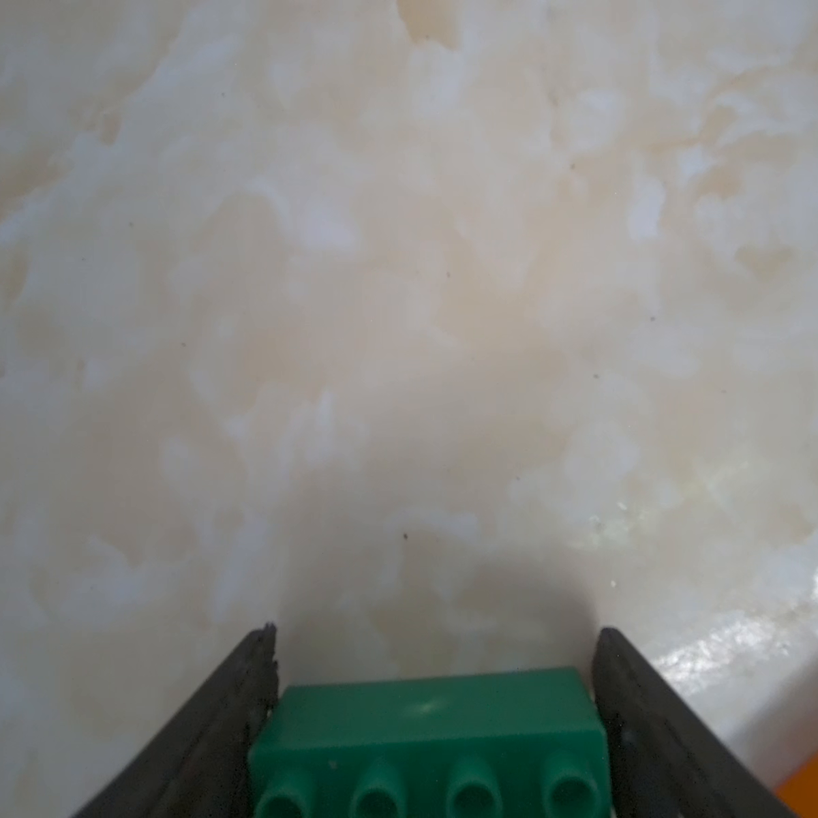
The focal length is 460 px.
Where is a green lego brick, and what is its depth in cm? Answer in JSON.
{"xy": [462, 745], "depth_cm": 7.6}
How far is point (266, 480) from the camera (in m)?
0.099
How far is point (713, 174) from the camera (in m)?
0.097
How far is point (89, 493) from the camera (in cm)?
10.1
